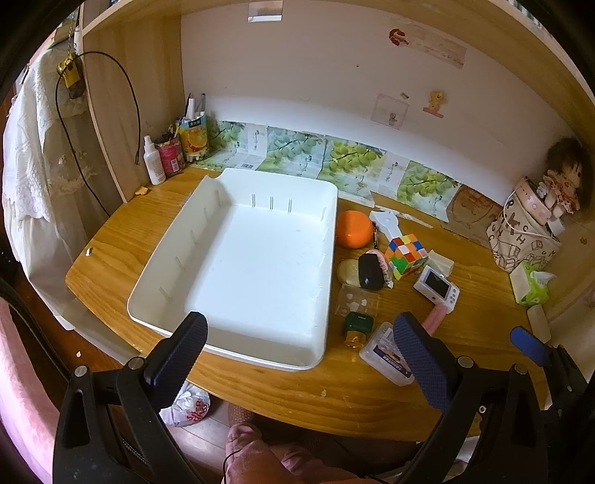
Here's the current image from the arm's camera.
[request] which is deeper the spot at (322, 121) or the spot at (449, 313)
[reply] spot at (322, 121)
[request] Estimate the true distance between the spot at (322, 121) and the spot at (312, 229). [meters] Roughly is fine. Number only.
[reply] 0.28
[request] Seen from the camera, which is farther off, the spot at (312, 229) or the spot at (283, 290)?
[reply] spot at (312, 229)
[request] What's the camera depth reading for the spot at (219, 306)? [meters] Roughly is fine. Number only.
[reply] 0.33
